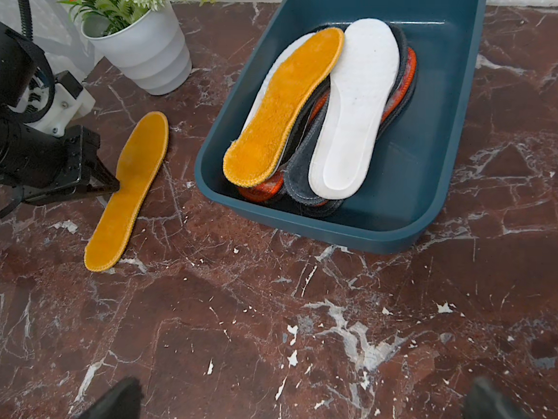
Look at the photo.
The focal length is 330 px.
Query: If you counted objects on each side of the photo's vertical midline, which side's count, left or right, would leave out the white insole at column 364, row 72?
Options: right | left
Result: left
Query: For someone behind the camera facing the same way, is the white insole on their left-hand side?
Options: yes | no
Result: no
